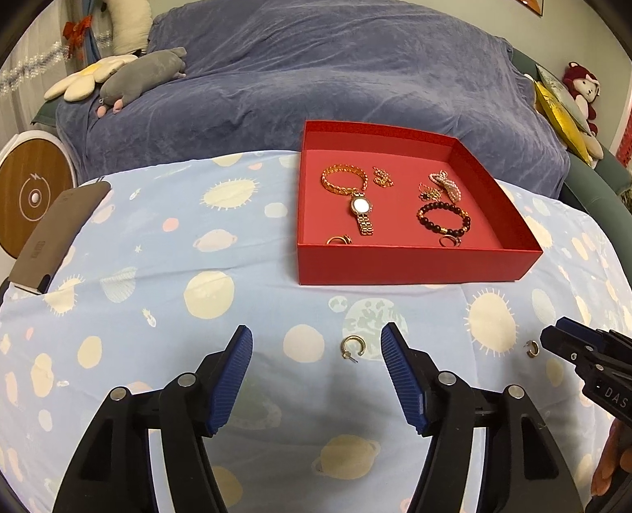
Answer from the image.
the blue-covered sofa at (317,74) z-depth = 71.2 cm.
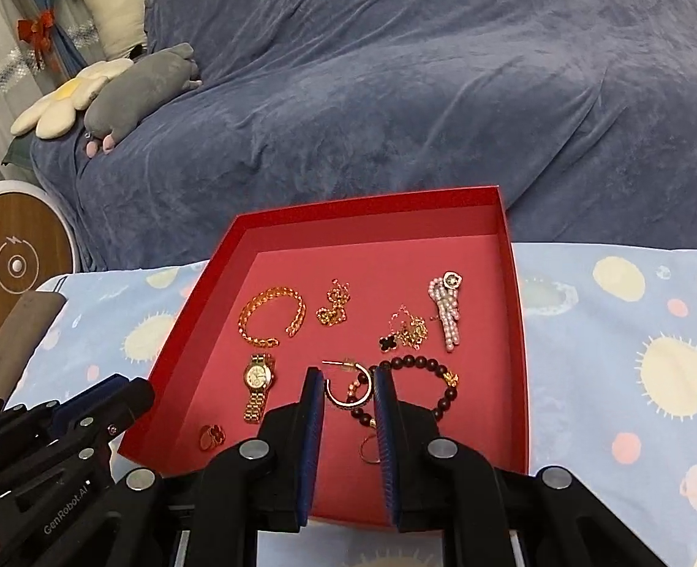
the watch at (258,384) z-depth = 25.6 cm.
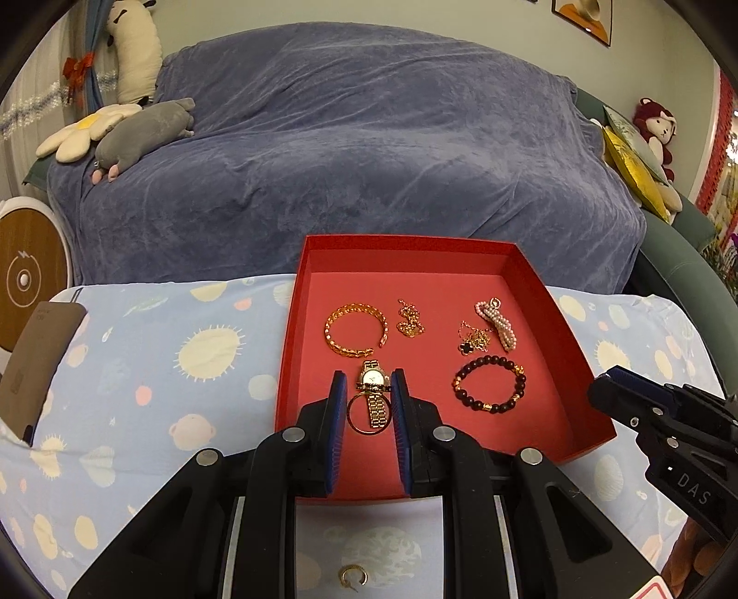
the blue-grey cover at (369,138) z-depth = 70.1 cm.
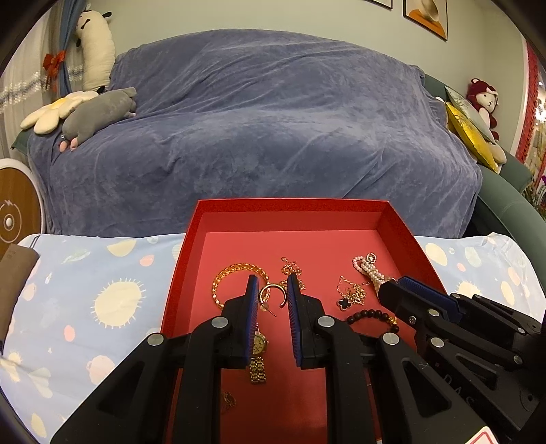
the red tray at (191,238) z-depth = 20.1 cm.
